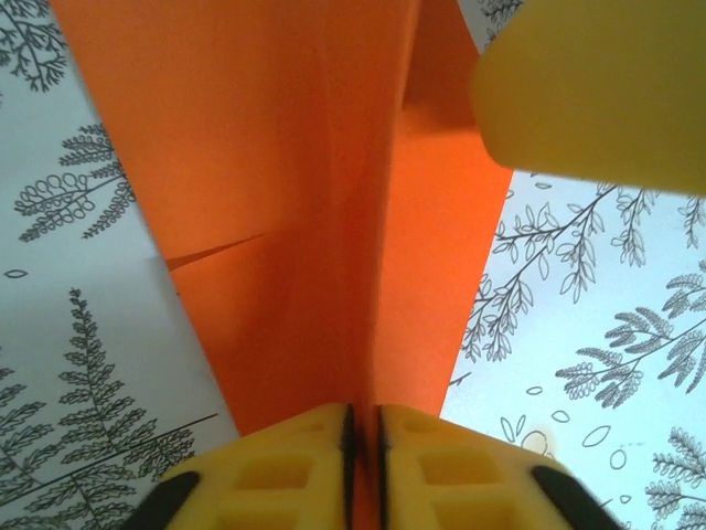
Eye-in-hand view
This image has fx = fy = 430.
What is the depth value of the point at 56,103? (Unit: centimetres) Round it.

Roughly 8 centimetres.

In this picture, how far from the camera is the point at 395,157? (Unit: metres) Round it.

It's roughly 0.11 metres from the lens.

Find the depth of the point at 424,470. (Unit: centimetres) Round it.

Maybe 7 centimetres.

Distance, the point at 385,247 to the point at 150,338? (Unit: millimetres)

Somewhere around 56 millimetres.

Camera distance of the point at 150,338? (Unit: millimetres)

Estimated at 87 millimetres.

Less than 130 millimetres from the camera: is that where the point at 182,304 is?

Yes

